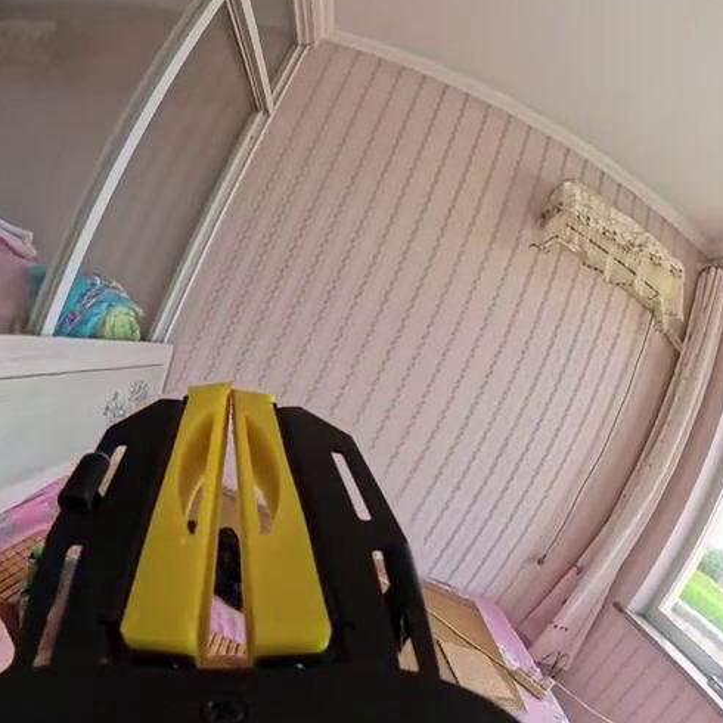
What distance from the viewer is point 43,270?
931 mm

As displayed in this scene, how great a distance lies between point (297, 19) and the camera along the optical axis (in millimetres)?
1736

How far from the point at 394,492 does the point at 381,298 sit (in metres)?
1.011

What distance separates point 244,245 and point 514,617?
108.60 inches

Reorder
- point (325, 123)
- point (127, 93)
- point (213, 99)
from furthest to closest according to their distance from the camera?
1. point (325, 123)
2. point (213, 99)
3. point (127, 93)

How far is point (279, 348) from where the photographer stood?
6.860ft

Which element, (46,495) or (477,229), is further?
(477,229)

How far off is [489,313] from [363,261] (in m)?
0.715

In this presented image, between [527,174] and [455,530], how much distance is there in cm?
201.2

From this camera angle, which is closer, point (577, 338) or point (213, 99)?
point (213, 99)

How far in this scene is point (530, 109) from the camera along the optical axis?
2169mm

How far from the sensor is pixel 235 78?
155.2cm

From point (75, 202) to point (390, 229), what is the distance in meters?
1.538

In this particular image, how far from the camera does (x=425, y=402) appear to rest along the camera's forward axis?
7.217 feet

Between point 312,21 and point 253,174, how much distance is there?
921 mm

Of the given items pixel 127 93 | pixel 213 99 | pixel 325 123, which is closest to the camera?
pixel 127 93

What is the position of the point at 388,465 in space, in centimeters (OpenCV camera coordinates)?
(15.7, 54.2, 219.0)

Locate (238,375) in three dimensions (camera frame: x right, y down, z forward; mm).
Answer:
(-625, 70, 2060)

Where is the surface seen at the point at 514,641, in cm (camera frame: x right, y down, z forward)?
(90.9, 143.0, 189.9)

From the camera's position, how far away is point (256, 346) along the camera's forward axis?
2.074 meters

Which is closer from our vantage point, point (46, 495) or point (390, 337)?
point (46, 495)

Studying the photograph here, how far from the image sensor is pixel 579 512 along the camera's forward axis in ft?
7.785

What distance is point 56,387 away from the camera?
0.988m
